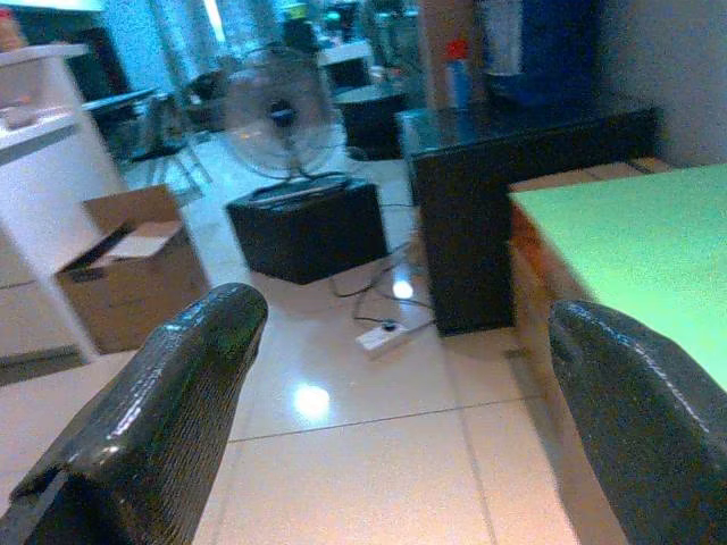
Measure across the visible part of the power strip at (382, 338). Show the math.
Real size ~ 12.8 cm
Edges: (363, 349), (404, 327)
Size in pixels = sqrt((404 - 363)**2 + (349 - 327)**2) = 47 px
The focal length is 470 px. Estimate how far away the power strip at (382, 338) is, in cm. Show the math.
Distance = focal length * real size / size in pixels = 470 * 12.8 / 47 = 128.0 cm
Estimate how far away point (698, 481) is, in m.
0.061
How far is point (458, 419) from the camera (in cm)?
104.5
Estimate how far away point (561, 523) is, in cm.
83.0
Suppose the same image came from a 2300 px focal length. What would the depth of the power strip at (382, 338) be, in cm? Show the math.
Distance = focal length * real size / size in pixels = 2300 * 12.8 / 47 = 626.4 cm
